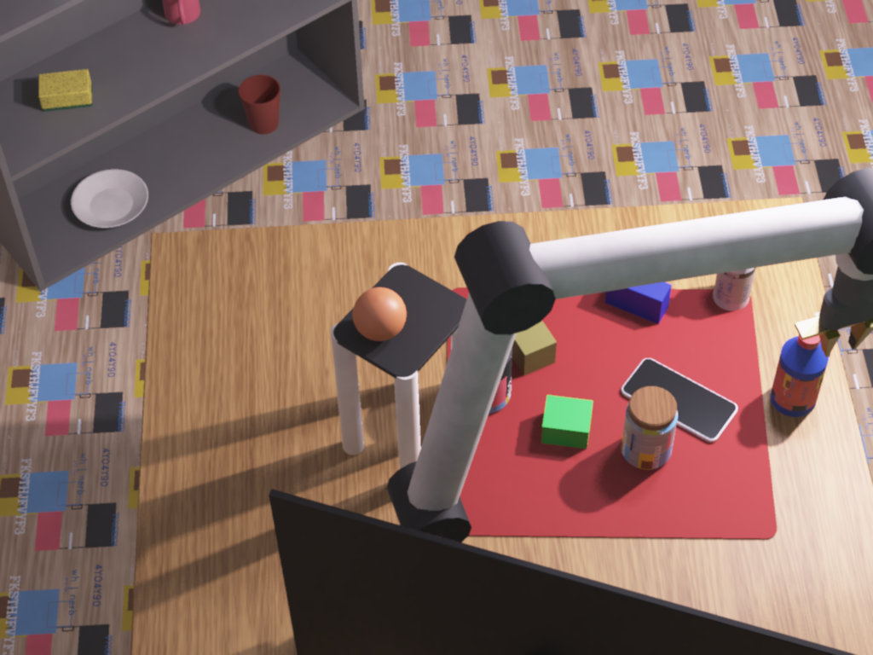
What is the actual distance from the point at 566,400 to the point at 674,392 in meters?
0.162

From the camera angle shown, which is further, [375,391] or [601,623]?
[375,391]

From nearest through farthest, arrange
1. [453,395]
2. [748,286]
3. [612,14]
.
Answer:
[453,395]
[748,286]
[612,14]

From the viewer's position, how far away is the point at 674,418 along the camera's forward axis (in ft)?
7.546

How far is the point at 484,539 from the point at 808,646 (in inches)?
27.25

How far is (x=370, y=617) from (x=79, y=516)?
4.266ft

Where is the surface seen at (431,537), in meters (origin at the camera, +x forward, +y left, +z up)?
(1.765, 0.005, -0.214)

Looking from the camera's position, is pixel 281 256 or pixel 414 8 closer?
pixel 281 256

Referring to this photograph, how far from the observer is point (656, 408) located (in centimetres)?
229.6

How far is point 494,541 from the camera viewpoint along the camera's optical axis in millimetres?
2308

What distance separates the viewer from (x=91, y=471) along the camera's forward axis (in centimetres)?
317.7

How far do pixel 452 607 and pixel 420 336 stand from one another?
429 mm

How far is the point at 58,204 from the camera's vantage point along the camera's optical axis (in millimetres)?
3547

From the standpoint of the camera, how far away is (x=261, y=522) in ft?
7.649

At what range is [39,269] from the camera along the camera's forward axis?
338.3cm

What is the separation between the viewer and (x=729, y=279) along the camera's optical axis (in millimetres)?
2475

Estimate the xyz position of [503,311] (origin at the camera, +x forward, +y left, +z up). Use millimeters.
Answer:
(1775, -69, 16)
